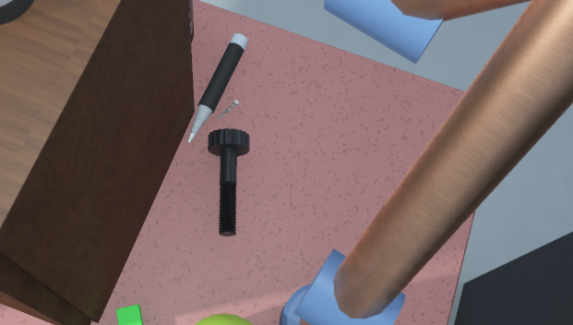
measured distance the bolt at (228, 173) to the marker at (219, 81): 9.6 cm.
the marker at (219, 81) z-depth: 67.9 cm.
point (485, 103) depth: 31.6 cm.
the bolt at (228, 173) z-depth: 63.9 cm.
